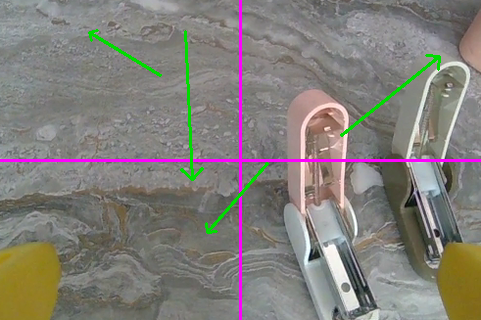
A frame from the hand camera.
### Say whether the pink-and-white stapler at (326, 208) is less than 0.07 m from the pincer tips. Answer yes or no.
No

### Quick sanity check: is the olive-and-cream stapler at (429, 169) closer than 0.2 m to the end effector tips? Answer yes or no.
Yes

